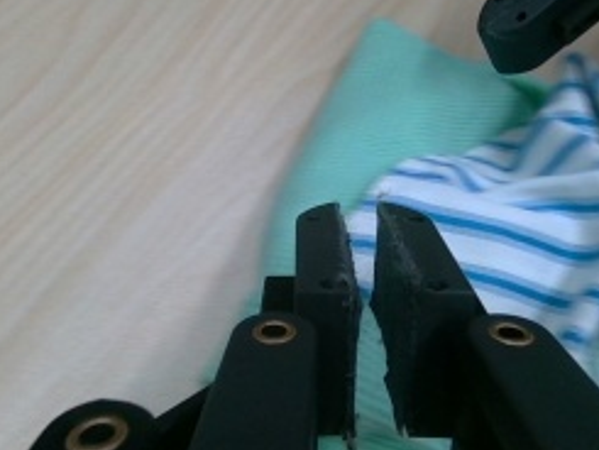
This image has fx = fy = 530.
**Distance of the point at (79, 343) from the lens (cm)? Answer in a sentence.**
From the lens, the point at (79, 343) is about 16.1 cm away.

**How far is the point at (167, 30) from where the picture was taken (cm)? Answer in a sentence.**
Measured from the camera, the point at (167, 30) is 23.4 cm away.

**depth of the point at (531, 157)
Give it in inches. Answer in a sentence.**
In camera coordinates, the point at (531, 157) has a depth of 7.0 in.

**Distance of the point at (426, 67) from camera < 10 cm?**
No

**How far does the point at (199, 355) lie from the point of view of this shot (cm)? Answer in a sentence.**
Along the camera's viewing axis, the point at (199, 355) is 16.1 cm out.

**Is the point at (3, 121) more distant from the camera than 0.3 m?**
No

